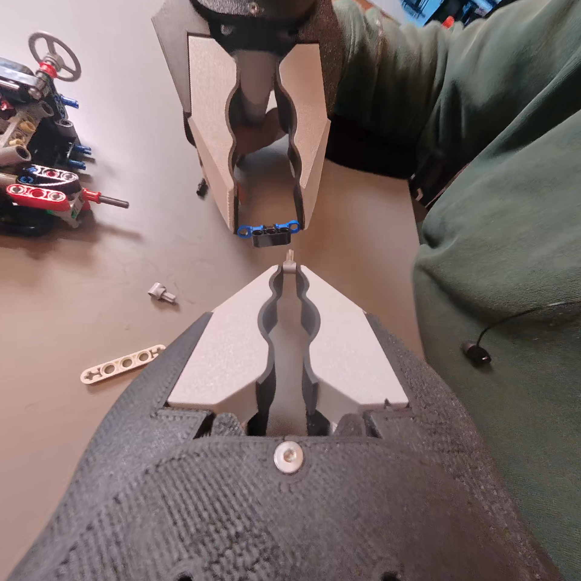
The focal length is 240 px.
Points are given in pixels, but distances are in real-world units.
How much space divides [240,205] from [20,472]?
20.3 cm

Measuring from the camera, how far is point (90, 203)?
165 mm

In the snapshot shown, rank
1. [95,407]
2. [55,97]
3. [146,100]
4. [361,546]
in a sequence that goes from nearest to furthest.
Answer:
[361,546] < [95,407] < [55,97] < [146,100]

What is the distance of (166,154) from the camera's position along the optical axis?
0.207m

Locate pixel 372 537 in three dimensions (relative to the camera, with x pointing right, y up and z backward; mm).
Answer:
(14, -41, -40)

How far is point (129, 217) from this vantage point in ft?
0.562

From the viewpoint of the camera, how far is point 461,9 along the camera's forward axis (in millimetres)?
2289

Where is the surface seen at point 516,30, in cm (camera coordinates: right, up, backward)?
(20.6, 23.6, -22.2)

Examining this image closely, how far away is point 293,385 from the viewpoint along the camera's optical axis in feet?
0.547

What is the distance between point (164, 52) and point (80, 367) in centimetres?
17.1

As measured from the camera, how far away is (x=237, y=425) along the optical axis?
2.30 inches

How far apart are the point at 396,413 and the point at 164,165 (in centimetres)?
23.3

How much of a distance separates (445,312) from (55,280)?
0.924 feet

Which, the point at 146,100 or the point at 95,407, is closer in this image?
the point at 95,407

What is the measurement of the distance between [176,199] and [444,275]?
239mm

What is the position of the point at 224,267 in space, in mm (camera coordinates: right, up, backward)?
(-50, 17, -184)

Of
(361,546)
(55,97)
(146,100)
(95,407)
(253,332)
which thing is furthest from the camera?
(146,100)

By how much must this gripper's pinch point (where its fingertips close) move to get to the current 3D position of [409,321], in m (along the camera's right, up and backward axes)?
(0.116, -0.044, -0.083)

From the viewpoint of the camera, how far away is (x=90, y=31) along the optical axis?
0.758ft

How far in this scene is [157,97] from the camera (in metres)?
0.229

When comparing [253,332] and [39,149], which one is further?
[39,149]

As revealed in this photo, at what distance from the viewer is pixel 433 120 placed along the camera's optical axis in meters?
0.292

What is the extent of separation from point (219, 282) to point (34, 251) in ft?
0.343

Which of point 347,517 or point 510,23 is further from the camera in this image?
point 510,23

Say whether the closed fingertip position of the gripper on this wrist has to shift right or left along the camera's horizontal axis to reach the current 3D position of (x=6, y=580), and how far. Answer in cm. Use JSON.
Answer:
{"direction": "left", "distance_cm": 10.9}

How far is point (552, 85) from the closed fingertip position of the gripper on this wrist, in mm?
262

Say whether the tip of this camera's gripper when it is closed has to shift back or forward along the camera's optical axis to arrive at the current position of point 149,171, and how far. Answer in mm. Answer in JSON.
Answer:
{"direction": "forward", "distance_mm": 41}
